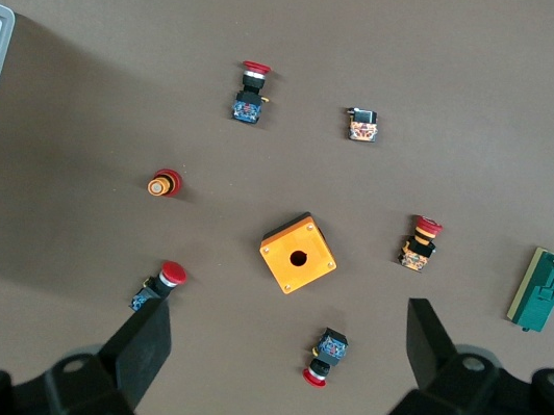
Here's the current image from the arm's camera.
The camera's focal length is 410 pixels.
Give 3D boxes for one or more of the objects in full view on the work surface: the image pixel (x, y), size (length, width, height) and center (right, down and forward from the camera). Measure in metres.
small toy figure: [166, 182], [0.031, 0.030, 0.046], [-0.148, -0.034, 0.562] m
small toy figure: [417, 250], [0.075, 0.038, 0.034], [0.204, 0.051, 0.574] m
small toy figure: [332, 345], [0.084, 0.039, 0.029], [0.070, 0.220, 0.616] m

